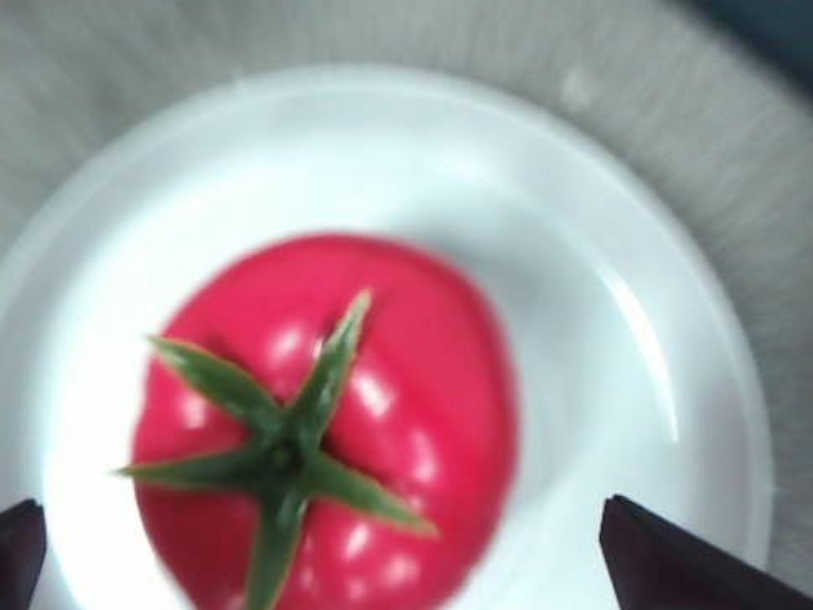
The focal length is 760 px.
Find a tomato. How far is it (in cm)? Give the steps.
Position in the image: (419, 425)
Opposite edges: (135, 461), (514, 408)
Apparent size = sqrt((514 - 135)^2 + (461 - 408)^2) = 383 px
Physical size: about 6.9 cm
Distance = focal length * physical size / apparent size = 760 * 6.9 / 383 = 13.7 cm
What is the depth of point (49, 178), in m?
0.213
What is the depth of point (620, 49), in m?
0.197
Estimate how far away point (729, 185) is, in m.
0.190
